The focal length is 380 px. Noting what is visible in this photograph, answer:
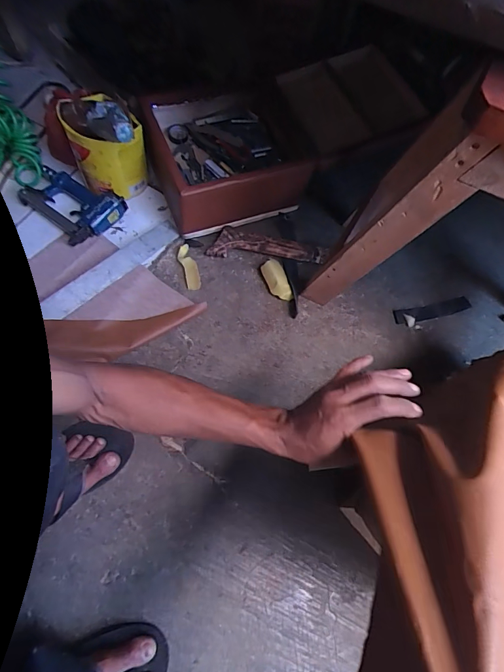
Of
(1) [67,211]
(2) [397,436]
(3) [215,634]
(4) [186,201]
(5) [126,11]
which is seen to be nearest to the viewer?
(2) [397,436]

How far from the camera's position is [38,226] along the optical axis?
74.3 centimetres

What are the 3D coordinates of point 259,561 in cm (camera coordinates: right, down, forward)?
(1.2, 35.4, 59.9)

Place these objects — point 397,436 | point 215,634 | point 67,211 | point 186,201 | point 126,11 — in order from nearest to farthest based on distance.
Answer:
point 397,436 < point 215,634 < point 186,201 < point 67,211 < point 126,11

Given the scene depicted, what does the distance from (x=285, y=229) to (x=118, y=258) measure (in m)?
0.360

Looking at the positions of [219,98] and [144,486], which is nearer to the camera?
[144,486]

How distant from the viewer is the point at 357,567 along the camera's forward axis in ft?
1.982

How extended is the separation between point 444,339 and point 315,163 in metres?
0.442

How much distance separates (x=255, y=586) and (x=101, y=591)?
23.1 centimetres

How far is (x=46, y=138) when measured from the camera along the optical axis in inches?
32.27

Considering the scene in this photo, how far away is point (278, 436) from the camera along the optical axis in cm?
43.2

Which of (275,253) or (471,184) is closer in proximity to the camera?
(471,184)

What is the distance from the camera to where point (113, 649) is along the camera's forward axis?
524mm

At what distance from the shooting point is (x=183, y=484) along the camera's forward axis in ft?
2.072

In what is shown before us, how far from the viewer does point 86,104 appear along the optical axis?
683 mm

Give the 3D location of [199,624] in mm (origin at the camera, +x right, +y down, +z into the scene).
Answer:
(-78, 424, 562)

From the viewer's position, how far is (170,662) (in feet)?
1.776

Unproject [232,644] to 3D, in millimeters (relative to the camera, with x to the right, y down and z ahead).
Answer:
(-29, 450, 558)

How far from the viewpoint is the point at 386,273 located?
810mm

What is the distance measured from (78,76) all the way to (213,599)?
1110 mm

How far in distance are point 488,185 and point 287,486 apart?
0.516m

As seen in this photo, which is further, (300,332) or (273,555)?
(300,332)

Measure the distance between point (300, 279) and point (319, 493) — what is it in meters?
0.428
